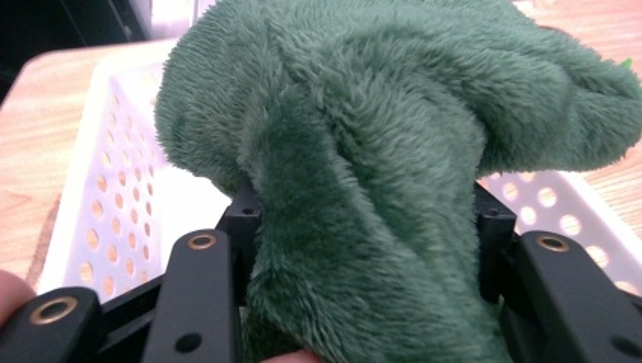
How far from the camera would you say point (x=73, y=35) is? Roughly is fine.
982 mm
In terms of depth, which comes first from the camera: point (x=421, y=336) or point (x=177, y=179)?
point (x=421, y=336)
From where this photo was taken, how far away is point (x=420, y=79)? Roughly is fine.
70 mm
Point (x=409, y=82) is how far from the camera? Roughly is fine.
69 mm
farther from camera: point (x=182, y=221) or point (x=471, y=126)?
point (x=182, y=221)
Checking: how far is point (x=471, y=126) from point (x=177, y=179)? Roughly is fine.
217 mm
